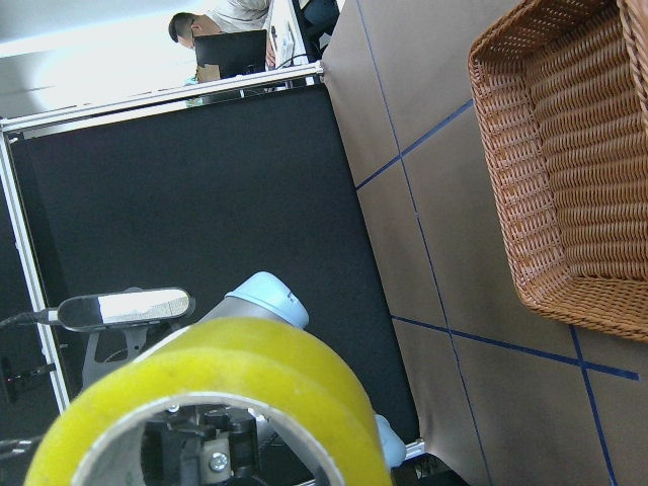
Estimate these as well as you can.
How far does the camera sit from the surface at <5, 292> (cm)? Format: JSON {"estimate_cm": 126.9}
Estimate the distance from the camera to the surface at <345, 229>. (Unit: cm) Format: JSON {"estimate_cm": 143.7}
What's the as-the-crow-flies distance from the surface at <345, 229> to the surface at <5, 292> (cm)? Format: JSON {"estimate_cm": 96.4}
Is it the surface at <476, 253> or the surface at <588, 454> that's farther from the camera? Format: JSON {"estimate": "surface at <476, 253>"}
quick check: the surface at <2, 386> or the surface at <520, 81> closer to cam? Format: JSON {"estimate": "surface at <520, 81>"}
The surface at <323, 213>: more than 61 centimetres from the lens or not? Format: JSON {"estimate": true}
